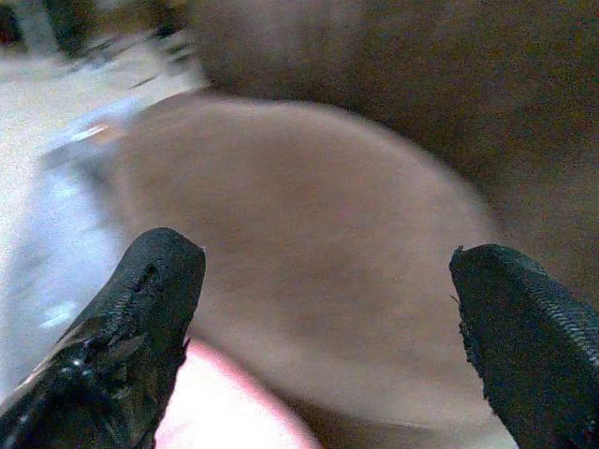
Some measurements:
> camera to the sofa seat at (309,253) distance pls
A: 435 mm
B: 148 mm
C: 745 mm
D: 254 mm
A
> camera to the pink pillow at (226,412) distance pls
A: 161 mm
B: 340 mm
B
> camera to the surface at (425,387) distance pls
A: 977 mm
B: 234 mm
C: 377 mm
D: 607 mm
C
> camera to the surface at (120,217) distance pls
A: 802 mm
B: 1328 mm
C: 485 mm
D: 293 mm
C
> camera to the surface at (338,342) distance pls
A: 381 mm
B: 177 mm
A
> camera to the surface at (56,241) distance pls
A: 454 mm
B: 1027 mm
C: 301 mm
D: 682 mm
A
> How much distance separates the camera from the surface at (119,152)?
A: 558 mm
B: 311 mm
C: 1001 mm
A
